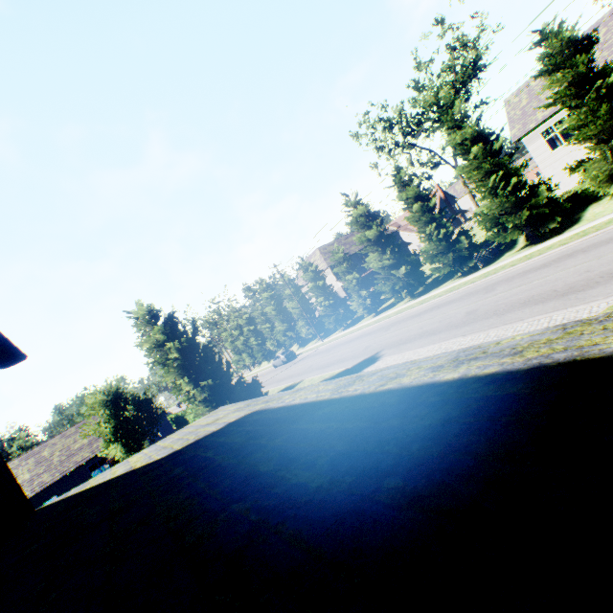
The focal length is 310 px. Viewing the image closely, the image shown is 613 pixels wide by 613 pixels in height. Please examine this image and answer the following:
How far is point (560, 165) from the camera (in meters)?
25.9

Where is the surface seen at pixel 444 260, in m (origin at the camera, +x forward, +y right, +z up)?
(24.52, 11.07, 3.72)

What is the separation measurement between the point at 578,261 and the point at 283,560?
17.3 metres

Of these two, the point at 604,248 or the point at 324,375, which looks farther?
the point at 324,375

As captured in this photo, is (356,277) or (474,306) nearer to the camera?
(474,306)

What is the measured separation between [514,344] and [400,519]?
8.44ft

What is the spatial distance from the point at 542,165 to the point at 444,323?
21.4 m

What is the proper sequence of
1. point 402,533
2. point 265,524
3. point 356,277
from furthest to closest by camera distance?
point 356,277 → point 265,524 → point 402,533

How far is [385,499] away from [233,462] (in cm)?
219

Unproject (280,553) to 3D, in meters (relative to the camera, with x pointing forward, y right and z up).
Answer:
(1.31, -0.11, -1.05)

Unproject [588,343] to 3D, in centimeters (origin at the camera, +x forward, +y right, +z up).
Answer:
(223, 205, -27)

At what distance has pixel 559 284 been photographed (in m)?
12.1

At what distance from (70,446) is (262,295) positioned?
2942 centimetres

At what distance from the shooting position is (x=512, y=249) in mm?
23547

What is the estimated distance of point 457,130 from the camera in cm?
2198

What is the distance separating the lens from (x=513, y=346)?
301 cm

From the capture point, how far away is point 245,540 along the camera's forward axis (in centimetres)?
152

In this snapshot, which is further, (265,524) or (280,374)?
(280,374)

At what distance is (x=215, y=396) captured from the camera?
17.3 meters

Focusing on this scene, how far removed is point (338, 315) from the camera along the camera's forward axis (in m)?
37.9

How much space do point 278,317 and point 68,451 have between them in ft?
97.1

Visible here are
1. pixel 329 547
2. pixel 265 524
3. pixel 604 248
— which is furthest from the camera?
pixel 604 248

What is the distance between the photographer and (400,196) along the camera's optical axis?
25656 mm
